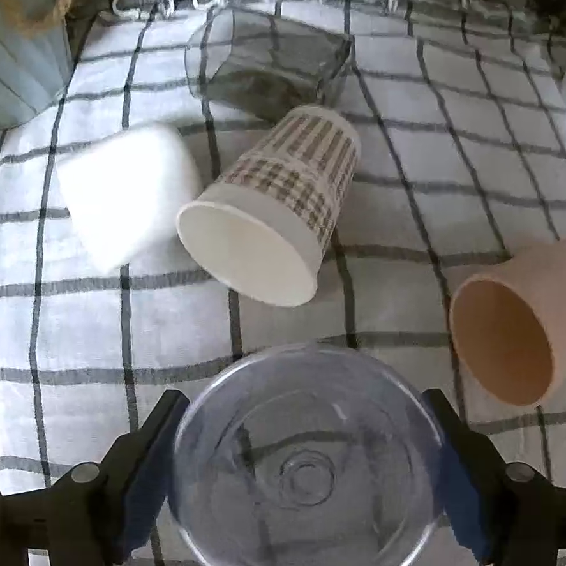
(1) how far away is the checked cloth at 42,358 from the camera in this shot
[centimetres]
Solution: Around 18.7 cm.
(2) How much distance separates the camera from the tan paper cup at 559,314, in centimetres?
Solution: I'd estimate 14.8 cm.
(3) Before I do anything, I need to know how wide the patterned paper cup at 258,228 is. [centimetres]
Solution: 5.7 cm, roughly.
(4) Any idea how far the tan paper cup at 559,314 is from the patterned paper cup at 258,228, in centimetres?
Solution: About 13.7 cm apart.
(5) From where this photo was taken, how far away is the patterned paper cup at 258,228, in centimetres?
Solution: Roughly 15.1 cm.
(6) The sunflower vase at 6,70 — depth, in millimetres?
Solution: It's 181 mm away.
